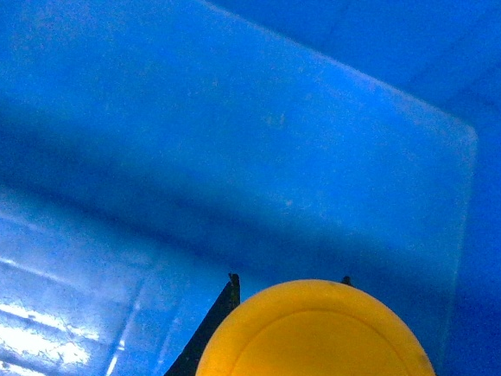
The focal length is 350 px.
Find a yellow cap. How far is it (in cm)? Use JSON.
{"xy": [315, 350], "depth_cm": 6.2}
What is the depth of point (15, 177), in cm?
18.5
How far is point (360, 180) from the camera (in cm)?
22.3
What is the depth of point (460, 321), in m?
0.206
